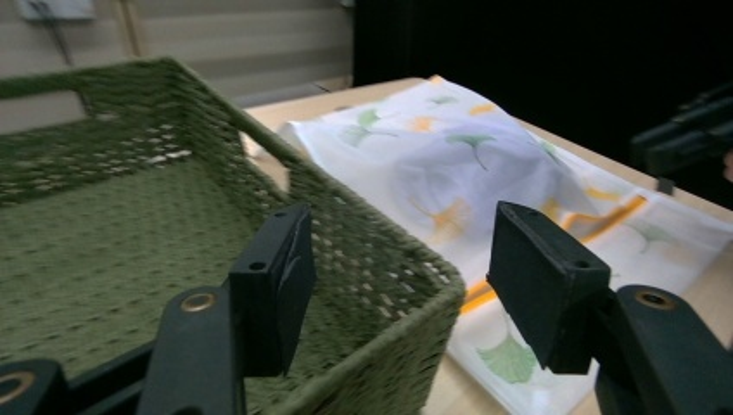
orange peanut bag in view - NO.
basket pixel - (104,251)
